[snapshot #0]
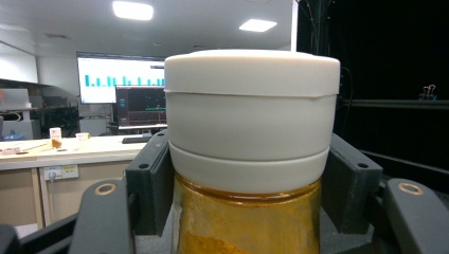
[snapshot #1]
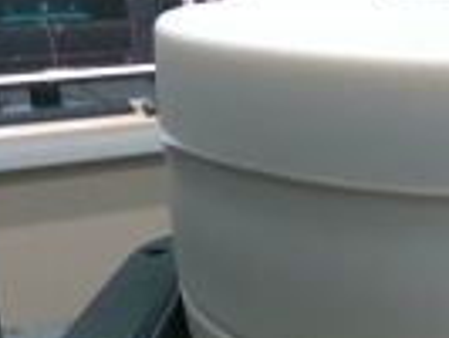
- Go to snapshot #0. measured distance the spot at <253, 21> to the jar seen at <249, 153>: 3.6 metres
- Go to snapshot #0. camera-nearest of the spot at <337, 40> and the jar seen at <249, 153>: the jar seen at <249, 153>
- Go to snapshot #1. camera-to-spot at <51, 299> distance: 1.4 metres
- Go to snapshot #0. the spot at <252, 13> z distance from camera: 3.2 metres
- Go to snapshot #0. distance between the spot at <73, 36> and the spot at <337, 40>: 4.5 metres
